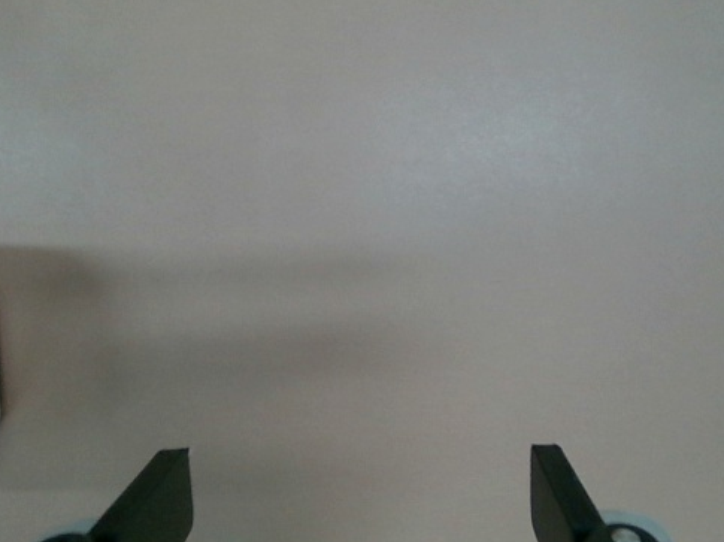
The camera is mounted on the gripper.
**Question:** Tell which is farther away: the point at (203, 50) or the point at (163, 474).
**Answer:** Farther: the point at (203, 50)

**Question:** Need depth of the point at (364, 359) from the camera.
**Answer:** The depth is 61.6 centimeters.

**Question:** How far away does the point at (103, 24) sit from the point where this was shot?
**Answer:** Estimated at 58.5 centimeters.

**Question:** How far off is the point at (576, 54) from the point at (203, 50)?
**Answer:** Straight line: 37.6 centimeters.

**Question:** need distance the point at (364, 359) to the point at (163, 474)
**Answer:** Around 48.1 centimeters.

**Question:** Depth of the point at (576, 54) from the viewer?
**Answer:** Close to 55.8 centimeters.

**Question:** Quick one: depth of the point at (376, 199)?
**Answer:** The point at (376, 199) sits about 59.2 centimeters away.

